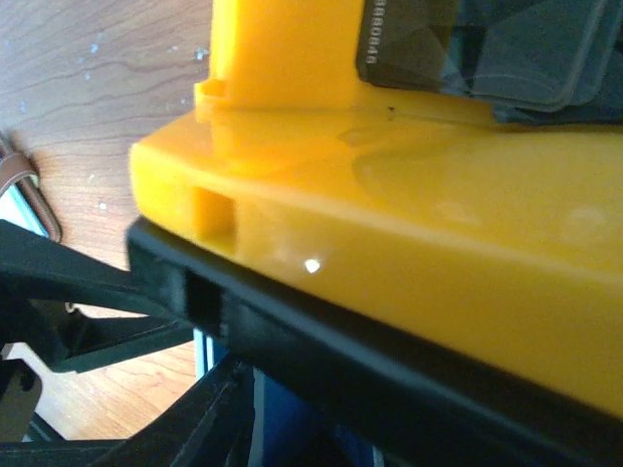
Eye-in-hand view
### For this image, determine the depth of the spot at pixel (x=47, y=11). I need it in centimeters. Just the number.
21.3

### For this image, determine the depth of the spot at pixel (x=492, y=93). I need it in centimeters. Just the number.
8.2

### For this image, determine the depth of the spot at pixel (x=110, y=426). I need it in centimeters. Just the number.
31.8

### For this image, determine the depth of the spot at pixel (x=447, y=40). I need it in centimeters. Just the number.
8.7

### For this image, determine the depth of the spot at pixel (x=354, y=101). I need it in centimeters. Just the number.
10.9

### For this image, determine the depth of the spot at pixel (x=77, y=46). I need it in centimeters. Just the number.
20.3

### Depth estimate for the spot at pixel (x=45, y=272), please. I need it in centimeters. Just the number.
11.9

